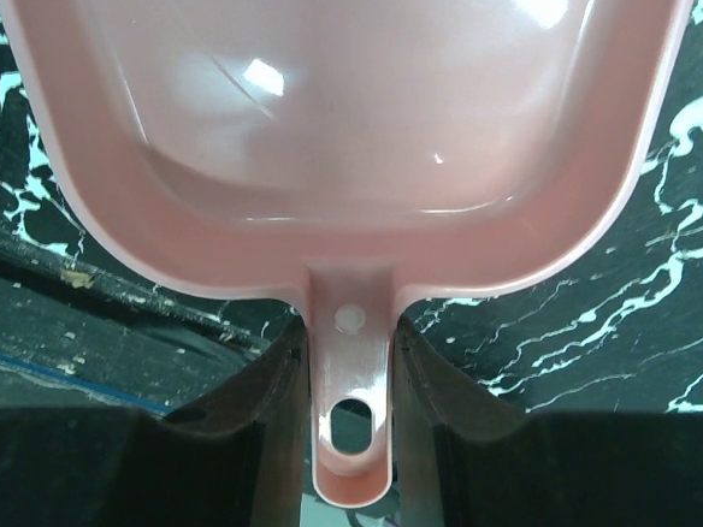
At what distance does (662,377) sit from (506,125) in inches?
6.99

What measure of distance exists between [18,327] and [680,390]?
335 millimetres

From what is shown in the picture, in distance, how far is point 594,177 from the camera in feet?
0.395

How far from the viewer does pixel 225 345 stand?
0.234m

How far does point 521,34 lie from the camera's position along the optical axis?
0.122 meters

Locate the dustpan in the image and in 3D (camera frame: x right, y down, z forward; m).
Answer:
(334, 90), at (-0.005, -0.048, 0.130)

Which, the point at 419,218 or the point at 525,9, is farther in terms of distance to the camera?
the point at 419,218

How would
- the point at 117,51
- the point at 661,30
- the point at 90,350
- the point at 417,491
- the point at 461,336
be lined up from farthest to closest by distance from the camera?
the point at 90,350
the point at 461,336
the point at 117,51
the point at 661,30
the point at 417,491

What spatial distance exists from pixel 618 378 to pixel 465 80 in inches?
7.23

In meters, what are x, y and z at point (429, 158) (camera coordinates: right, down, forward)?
(0.023, -0.031, 0.139)

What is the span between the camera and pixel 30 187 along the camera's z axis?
6.47 inches

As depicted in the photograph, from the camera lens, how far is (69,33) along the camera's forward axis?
4.36 inches

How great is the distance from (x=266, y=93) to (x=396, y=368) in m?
0.082

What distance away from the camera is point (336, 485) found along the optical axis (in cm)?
15.2

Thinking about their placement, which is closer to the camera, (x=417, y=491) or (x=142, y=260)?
(x=417, y=491)

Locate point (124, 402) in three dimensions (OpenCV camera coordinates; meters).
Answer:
(-0.129, 0.079, 0.269)

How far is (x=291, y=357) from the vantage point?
0.104 metres

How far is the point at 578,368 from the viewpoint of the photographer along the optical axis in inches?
9.05
